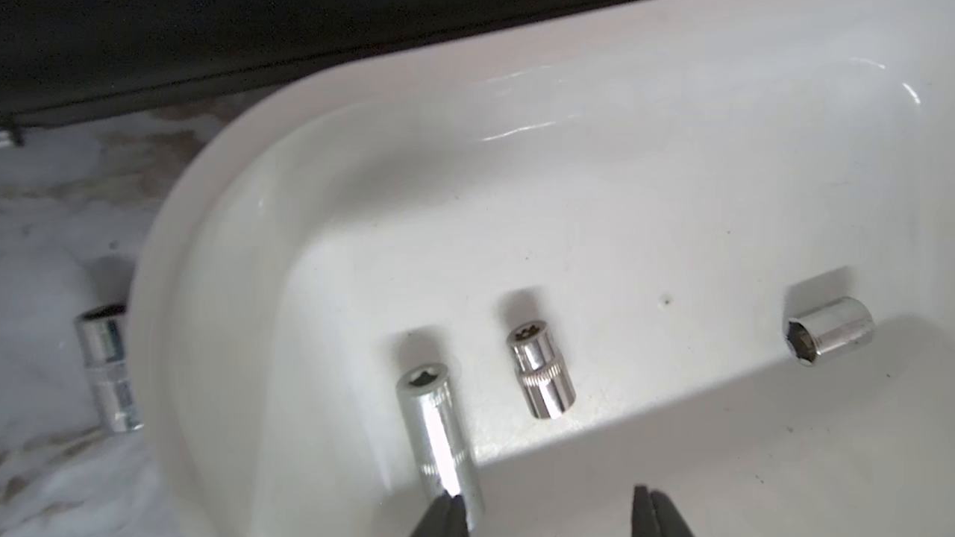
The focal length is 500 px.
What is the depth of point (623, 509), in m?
0.181
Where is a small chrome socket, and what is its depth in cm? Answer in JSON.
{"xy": [544, 379], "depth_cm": 16.7}
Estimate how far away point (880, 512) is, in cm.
16.8
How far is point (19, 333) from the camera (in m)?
0.131
